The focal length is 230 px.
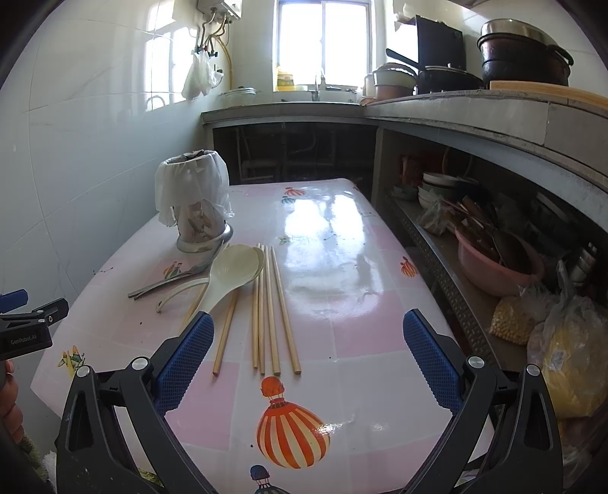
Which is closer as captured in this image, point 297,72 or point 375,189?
point 375,189

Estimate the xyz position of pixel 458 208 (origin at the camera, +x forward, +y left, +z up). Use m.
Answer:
(0.579, -0.431, 0.123)

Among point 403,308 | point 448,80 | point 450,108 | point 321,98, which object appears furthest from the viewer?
point 321,98

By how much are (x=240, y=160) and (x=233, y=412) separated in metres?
1.824

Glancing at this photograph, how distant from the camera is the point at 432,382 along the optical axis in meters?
0.070

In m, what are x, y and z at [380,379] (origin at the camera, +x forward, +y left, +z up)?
(0.196, -0.068, -0.126)

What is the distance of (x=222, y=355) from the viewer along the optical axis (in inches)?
8.64

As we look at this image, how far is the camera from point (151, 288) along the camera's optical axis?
0.295m

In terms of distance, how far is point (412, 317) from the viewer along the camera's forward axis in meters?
0.097

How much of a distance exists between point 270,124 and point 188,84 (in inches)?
22.24

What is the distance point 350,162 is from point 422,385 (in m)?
1.591

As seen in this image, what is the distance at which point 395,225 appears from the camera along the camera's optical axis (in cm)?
118.1

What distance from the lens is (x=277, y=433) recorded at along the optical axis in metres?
0.151

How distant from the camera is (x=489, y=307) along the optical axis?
396mm

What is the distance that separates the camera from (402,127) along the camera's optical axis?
669 millimetres

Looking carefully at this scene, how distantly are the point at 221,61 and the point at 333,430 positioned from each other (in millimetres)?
1898

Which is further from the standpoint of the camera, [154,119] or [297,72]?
[297,72]
